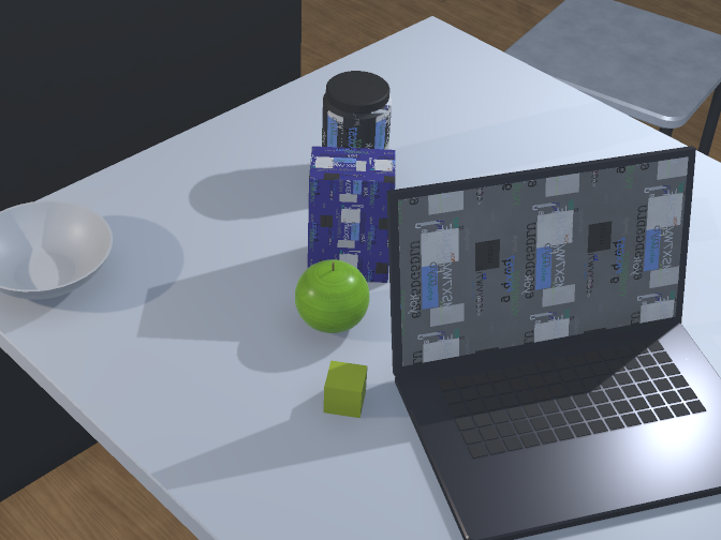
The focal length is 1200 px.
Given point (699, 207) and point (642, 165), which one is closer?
point (642, 165)

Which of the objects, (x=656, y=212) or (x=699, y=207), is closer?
(x=656, y=212)

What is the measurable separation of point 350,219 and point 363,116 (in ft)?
0.553

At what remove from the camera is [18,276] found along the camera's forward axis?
139.9 cm

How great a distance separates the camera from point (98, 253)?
4.630ft

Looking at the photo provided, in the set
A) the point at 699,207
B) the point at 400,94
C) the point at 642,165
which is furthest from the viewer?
the point at 400,94

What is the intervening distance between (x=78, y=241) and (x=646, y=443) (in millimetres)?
698

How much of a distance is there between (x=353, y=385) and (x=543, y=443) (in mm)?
203

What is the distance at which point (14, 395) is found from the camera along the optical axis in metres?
2.148

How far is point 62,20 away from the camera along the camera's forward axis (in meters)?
1.812

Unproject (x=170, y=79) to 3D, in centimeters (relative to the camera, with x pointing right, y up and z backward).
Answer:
(-32.4, 32.4, -203.4)

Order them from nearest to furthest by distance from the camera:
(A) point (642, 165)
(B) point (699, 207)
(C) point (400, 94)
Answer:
(A) point (642, 165), (B) point (699, 207), (C) point (400, 94)

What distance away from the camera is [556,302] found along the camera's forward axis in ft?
4.313

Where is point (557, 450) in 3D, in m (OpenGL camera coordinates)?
(0.200, -0.184, -1.221)

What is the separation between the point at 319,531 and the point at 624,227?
467 mm

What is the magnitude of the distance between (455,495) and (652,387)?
0.270 m

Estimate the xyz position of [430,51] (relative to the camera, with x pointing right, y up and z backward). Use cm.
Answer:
(10.8, 33.5, -183.8)

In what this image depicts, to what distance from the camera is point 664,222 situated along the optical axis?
131.3 cm

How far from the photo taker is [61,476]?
91.33 inches

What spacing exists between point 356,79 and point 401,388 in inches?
16.88

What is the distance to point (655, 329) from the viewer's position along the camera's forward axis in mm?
1365

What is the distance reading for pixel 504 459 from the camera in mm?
1209
